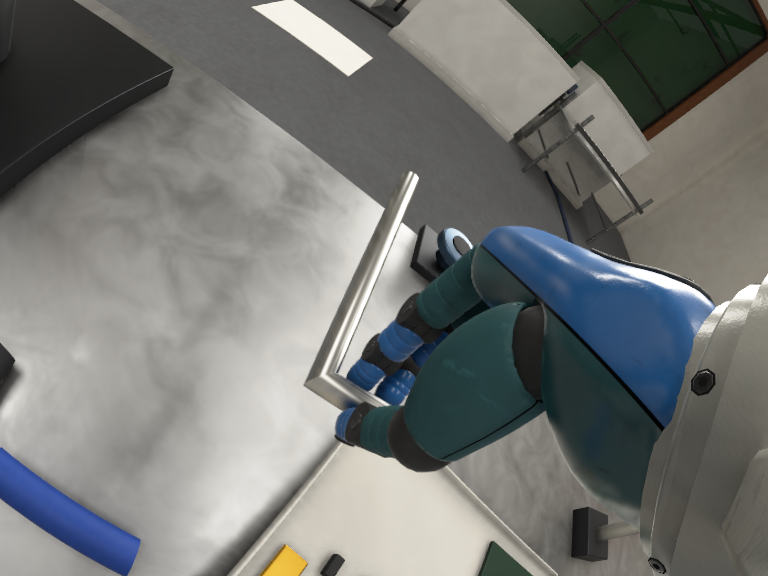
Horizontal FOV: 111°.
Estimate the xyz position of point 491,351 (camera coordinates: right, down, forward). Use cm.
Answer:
(2.3, 1.4, 8.3)

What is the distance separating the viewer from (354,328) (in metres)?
0.184

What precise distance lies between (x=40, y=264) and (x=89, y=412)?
0.412ft

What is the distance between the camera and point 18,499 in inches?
5.37

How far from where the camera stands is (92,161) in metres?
0.296

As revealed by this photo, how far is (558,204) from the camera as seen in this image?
4.709 metres

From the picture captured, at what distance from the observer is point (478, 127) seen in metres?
4.117

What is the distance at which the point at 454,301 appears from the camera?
145 millimetres

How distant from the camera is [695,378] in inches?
1.65

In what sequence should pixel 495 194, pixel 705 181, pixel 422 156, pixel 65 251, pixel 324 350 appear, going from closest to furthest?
1. pixel 324 350
2. pixel 65 251
3. pixel 422 156
4. pixel 495 194
5. pixel 705 181

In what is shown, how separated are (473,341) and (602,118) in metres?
5.692

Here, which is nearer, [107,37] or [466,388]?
[466,388]

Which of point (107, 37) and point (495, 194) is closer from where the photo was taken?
point (107, 37)

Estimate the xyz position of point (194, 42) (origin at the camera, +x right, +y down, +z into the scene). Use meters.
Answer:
(-1.091, -1.414, 1.787)

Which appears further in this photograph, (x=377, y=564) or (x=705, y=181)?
(x=705, y=181)

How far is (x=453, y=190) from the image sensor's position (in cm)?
279.4

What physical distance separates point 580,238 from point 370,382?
5.253 m

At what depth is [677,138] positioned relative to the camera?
5842 mm

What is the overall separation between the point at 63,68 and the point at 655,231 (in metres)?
8.789

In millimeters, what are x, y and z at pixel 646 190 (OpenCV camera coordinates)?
(5463, -2029, 6796)

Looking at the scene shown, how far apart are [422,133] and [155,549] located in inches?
124.36

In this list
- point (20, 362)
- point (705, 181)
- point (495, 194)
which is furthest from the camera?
point (705, 181)

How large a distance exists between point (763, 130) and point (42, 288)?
32.269 feet
